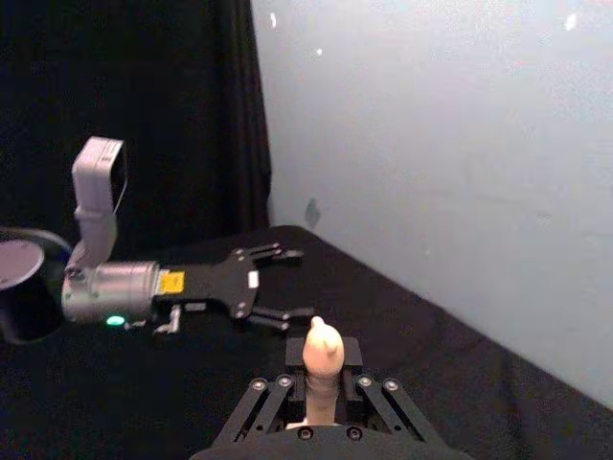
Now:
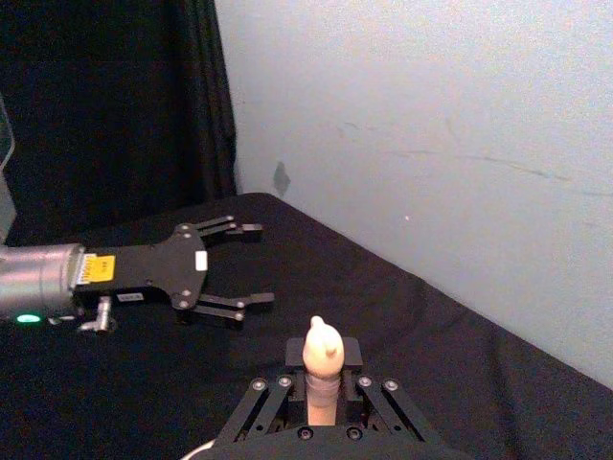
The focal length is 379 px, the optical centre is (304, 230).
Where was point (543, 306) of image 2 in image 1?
[551, 334]
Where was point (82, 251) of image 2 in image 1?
[158, 267]
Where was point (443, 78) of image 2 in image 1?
[459, 131]
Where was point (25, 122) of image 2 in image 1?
hidden
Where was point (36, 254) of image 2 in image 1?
[126, 268]
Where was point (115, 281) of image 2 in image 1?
[185, 292]
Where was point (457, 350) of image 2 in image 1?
[472, 371]
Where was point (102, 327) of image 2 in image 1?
[174, 330]
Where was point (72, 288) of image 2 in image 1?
[151, 297]
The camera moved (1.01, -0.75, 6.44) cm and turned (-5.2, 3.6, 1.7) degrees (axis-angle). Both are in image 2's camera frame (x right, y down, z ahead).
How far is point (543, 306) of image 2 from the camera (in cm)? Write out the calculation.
Same point in image 1: (551, 334)
Lens distortion: small
With the camera's turn undone = (551, 334) rotated by (5.2, -3.6, -1.7) degrees = (516, 288)
Disparity in x = 516 − 543 = -27 px
Pixels from centre = 516 − 304 = 212 px
Depth = (focal length × move right − pixels from centre × move ahead) / disparity = (379 × 1.01 − 212 × 6.44) / (-27) = (382.79 − 1365.28) / (-27) = -982.49 / (-27) = 36.4 cm
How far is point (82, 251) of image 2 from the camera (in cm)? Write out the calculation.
Same point in image 1: (158, 267)
Lens distortion: small
With the camera's turn undone = (158, 267) rotated by (5.2, -3.6, -1.7) degrees = (131, 238)
Disparity in x = 131 − 82 = 49 px
Pixels from centre = 131 − 304 = -173 px
Depth = (focal length × move right − pixels from centre × move ahead) / disparity = (379 × 1.01 − (-173) × 6.44) / 49 = (382.79 − (-1114.12)) / 49 = 1496.91 / 49 = 30.5 cm
